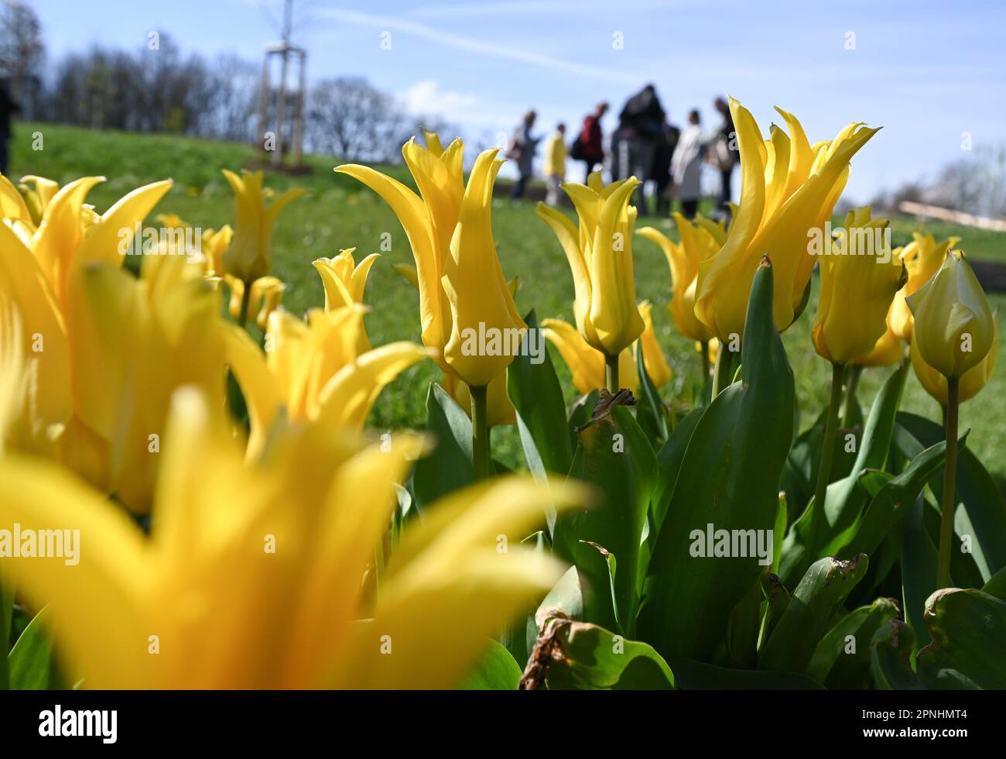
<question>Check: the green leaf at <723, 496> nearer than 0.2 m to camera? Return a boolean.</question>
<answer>false</answer>
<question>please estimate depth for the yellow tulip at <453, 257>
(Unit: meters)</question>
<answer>Estimated at 0.443 m.</answer>
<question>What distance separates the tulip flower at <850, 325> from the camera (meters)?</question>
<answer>Approximately 0.498 m.</answer>
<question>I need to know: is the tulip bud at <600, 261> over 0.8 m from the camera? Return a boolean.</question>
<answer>false</answer>
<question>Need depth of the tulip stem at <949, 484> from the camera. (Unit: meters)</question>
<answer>The camera is 0.475 m from the tulip stem at <949, 484>.</answer>
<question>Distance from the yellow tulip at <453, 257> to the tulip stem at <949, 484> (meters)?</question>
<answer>Best guess: 0.183 m.</answer>
